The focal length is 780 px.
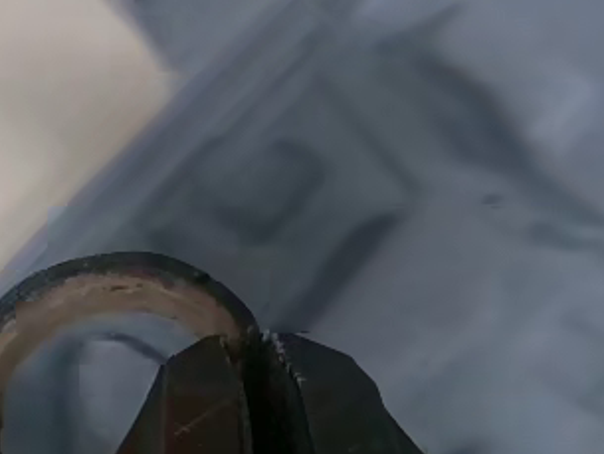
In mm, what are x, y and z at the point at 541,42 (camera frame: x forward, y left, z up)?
(173, -48, 38)

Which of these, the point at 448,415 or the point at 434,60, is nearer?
the point at 448,415

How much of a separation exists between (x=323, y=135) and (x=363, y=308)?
35 millimetres

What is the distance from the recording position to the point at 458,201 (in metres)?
0.152

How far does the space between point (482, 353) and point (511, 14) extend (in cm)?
7.5

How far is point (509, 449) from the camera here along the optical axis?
135 mm

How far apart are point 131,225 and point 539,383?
77mm

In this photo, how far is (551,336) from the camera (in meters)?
0.145

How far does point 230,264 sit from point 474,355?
0.150ft

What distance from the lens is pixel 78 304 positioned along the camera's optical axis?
0.335 feet

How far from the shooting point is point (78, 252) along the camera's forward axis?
0.428 feet

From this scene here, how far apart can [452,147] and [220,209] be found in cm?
4.7

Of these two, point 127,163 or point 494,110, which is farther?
point 494,110

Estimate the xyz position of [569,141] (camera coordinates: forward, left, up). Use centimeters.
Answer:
(16.1, -5.1, 1.6)

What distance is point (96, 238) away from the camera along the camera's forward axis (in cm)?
13.2

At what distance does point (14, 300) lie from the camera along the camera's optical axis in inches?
4.11

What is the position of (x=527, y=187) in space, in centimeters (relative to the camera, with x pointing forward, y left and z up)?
(15.5, -4.2, 0.7)

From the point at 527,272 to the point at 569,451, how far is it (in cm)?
3.2

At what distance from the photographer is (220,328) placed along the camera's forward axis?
3.73 inches

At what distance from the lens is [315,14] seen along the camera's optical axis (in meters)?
0.159
